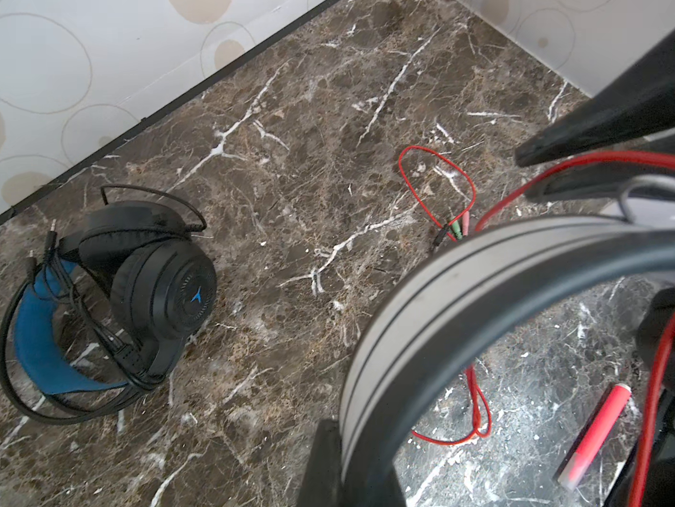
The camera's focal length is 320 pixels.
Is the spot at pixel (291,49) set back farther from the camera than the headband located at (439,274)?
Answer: yes
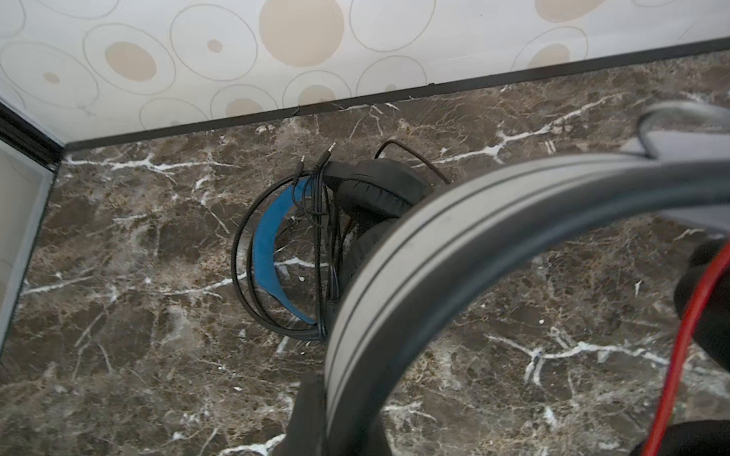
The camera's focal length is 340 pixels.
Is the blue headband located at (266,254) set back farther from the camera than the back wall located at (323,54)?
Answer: no
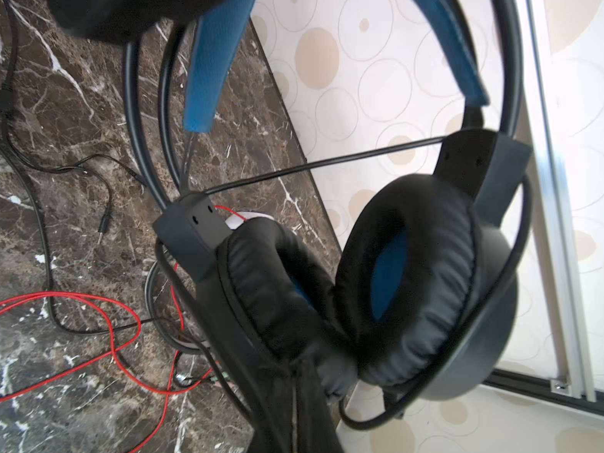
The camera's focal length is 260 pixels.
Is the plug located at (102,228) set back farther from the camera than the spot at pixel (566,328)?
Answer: no
